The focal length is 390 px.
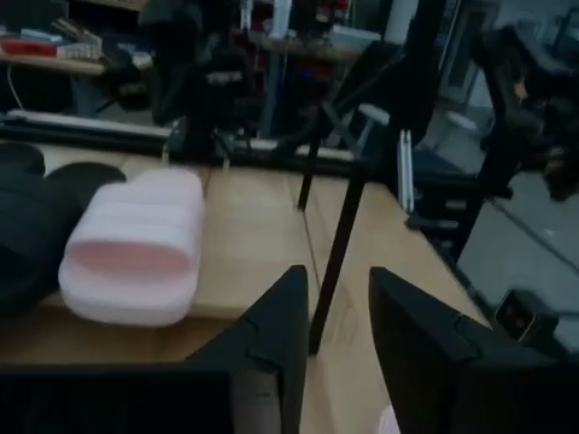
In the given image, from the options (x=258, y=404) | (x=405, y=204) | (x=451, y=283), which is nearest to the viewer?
(x=258, y=404)

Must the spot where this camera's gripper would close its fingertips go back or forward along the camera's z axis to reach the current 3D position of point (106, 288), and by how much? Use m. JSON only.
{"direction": "forward", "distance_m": 0.167}

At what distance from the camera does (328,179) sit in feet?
2.413

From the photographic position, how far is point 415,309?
0.250 feet

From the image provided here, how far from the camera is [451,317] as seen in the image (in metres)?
0.072

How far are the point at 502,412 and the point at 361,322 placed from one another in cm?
37.0

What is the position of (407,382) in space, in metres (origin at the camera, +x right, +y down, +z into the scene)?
(0.024, 0.034, 0.077)

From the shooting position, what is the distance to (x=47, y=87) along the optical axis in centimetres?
222.4

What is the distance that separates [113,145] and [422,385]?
0.753 metres

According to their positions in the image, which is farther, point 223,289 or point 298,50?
point 298,50

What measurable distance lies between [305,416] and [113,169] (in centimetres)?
33.0

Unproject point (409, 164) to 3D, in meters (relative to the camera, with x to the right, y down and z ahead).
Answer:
(0.214, -0.093, 0.688)

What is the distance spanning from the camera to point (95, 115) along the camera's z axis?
2.546 metres

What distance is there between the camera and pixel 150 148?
2.381 ft

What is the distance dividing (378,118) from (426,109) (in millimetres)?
95

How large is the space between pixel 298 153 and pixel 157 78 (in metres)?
0.324

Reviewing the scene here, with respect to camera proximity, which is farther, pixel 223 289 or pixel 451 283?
pixel 451 283

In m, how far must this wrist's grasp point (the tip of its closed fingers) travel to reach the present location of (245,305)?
0.230

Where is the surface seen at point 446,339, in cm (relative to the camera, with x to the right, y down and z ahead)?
(2.6, 2.1, 6.4)

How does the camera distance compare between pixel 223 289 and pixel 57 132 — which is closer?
pixel 223 289

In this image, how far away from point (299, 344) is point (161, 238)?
0.798 feet

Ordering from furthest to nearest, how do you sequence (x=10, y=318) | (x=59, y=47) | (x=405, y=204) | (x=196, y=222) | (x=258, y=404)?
1. (x=59, y=47)
2. (x=405, y=204)
3. (x=196, y=222)
4. (x=10, y=318)
5. (x=258, y=404)

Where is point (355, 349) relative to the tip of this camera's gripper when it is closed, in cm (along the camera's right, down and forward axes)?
(4.9, 10.6, 26.0)

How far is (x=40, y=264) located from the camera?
0.277 m

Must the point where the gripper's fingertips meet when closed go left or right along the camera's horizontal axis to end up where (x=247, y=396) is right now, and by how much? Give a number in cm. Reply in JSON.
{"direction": "left", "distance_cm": 1.8}

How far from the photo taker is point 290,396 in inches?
2.64

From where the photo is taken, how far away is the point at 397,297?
8.3 cm
